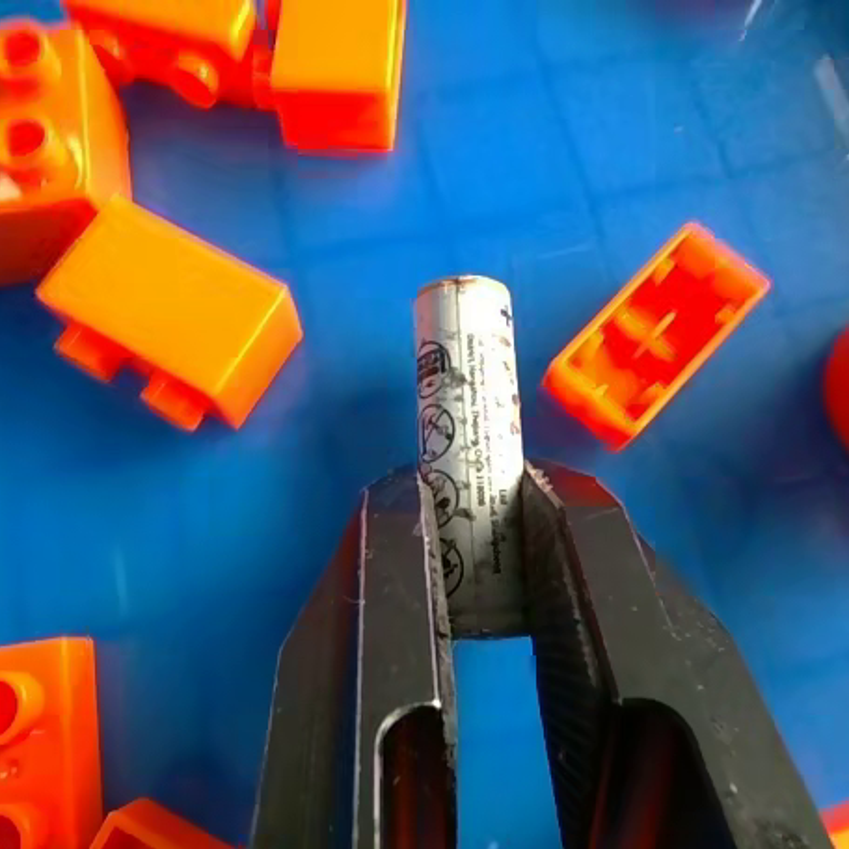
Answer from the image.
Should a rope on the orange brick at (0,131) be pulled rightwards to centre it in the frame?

yes

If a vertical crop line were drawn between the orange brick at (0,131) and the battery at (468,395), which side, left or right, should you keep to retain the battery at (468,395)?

right

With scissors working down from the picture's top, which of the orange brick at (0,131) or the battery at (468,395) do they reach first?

the orange brick

